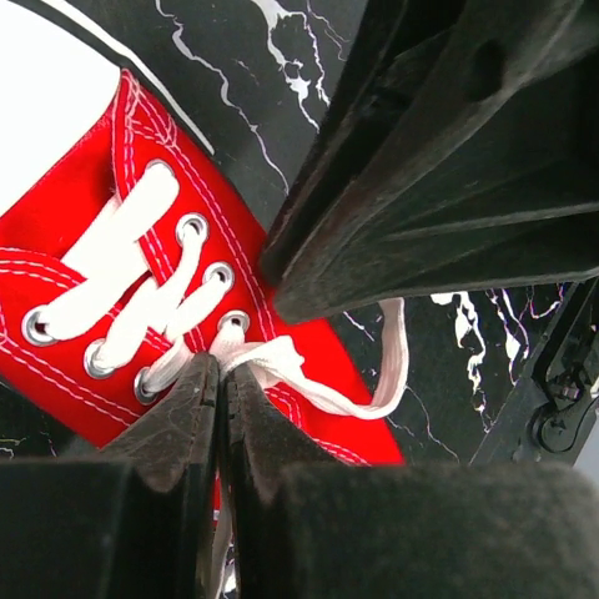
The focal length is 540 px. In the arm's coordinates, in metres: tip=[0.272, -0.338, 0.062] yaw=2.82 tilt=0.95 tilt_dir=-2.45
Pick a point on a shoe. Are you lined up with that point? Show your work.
Shoe: at (35, 215)
Where the gripper would land if it went straight down: (144, 344)
Offset right in the picture: about -0.048 m
Offset up in the picture: about 0.040 m
Picture right, in the arm's axes = (cos(yaw), sin(yaw)) = (cos(2.82), sin(2.82)) = (-0.949, 0.316)
Picture up, in the arm's axes = (-sin(yaw), cos(yaw)) = (-0.316, -0.949)
Move = offset right * picture right + offset up * picture up = -0.048 * (-0.949, 0.316) + 0.040 * (-0.316, -0.949) = (0.033, -0.053) m
New position = tip + move = (0.272, -0.338) + (0.033, -0.053) = (0.305, -0.391) m
Distance to move = sqrt(0.033^2 + (-0.053)^2) = 0.062 m
Lined up (within 0.02 m)? 0.062 >= 0.02, so no
